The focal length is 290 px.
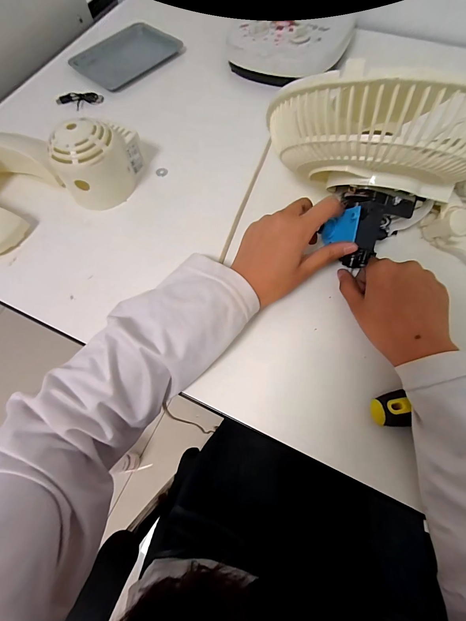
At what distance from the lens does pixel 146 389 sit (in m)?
0.252

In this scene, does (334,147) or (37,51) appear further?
(37,51)

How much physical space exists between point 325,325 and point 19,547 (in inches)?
11.22

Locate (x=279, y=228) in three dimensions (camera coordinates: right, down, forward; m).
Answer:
(0.043, -0.076, 0.272)

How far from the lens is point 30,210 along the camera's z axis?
0.390 m

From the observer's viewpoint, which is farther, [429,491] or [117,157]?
[117,157]

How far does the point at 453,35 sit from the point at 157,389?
71.9 cm

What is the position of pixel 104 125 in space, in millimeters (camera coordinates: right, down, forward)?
(-149, -215, 342)

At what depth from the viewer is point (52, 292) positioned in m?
0.334

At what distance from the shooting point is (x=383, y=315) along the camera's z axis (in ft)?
0.829

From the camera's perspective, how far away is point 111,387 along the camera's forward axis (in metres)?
0.232

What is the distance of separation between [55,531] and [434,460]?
27.5 centimetres

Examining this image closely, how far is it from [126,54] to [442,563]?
0.786 m

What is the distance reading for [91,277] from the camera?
340mm

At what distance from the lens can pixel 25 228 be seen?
365mm

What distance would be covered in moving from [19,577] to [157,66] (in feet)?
2.197

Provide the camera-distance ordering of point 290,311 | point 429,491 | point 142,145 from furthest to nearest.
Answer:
point 142,145 → point 290,311 → point 429,491

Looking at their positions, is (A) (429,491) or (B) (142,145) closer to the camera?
(A) (429,491)

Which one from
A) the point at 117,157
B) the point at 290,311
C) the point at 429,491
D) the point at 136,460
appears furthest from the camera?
the point at 136,460

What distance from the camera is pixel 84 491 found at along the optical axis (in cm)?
23.1

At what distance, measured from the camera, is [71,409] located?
0.735 feet

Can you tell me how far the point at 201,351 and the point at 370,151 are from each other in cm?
22.7

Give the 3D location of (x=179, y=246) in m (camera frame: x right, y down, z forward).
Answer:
(-0.066, -0.079, 0.364)
